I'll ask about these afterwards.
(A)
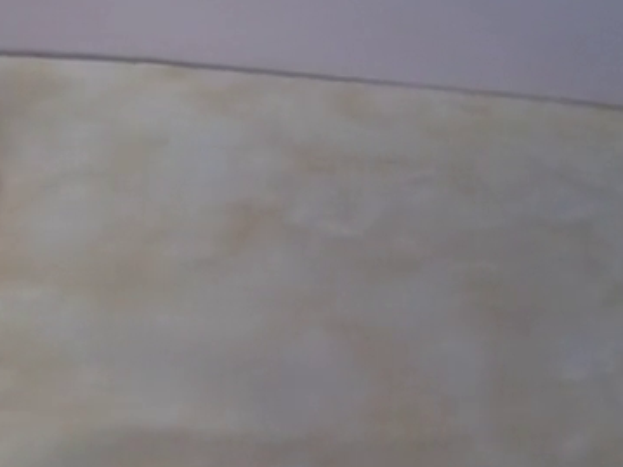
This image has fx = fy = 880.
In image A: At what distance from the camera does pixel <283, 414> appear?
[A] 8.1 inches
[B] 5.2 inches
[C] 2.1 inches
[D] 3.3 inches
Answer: [A]
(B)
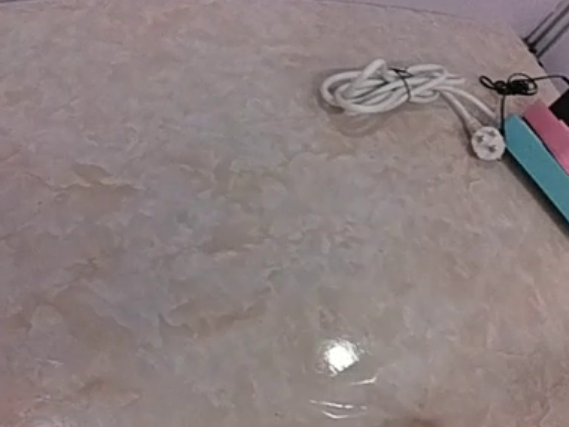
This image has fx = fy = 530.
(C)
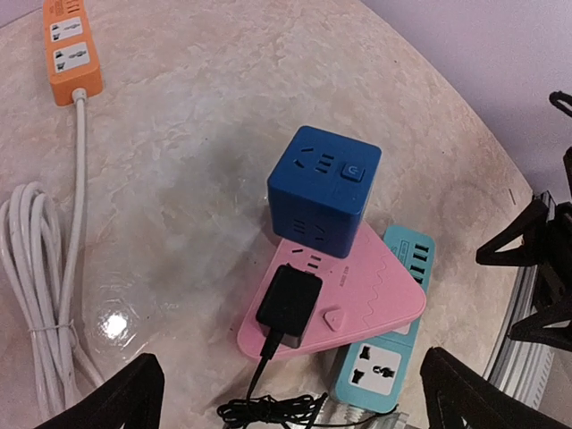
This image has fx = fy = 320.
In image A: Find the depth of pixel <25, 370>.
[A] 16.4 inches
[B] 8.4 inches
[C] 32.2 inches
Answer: [B]
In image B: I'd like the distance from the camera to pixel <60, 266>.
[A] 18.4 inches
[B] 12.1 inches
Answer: [B]
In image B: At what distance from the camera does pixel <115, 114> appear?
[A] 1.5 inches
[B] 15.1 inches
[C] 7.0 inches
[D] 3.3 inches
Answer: [B]
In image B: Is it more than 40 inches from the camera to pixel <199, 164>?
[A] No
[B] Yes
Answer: [A]
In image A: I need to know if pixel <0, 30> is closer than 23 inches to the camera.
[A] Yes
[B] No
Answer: [A]
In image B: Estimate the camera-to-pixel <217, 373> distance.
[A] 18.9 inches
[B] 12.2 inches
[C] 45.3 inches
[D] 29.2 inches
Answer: [B]
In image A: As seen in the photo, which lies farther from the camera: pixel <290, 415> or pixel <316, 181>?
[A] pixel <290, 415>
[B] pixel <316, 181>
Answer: [B]
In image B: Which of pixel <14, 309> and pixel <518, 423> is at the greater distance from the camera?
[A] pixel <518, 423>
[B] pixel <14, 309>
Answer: [A]
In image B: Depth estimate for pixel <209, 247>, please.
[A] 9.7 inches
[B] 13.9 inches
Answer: [B]
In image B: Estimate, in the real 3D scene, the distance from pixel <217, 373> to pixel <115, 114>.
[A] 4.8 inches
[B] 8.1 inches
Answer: [B]
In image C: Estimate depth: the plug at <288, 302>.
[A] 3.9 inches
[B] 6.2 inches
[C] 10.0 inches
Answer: [B]
